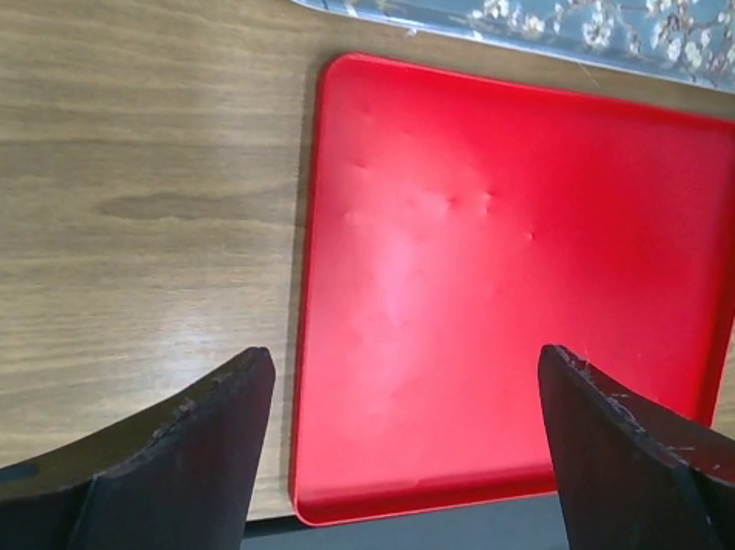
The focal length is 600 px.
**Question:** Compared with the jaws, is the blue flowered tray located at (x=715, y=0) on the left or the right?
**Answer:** right

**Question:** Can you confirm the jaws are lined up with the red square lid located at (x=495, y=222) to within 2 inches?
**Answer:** no

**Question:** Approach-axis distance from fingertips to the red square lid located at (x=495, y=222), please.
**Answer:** 4.7 inches

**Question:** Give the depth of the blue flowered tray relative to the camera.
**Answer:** 11.5 inches

